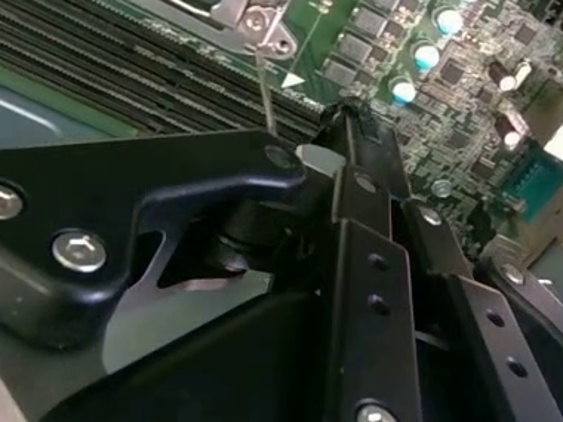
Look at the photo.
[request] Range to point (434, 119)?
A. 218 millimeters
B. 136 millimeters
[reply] A. 218 millimeters
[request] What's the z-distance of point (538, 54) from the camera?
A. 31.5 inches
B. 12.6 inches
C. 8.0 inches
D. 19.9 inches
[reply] C. 8.0 inches
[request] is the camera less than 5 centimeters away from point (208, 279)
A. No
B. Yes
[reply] A. No
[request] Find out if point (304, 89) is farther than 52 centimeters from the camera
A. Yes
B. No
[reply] B. No
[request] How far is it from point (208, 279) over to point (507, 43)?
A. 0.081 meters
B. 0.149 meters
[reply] B. 0.149 meters
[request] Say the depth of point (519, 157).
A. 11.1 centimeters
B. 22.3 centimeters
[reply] B. 22.3 centimeters
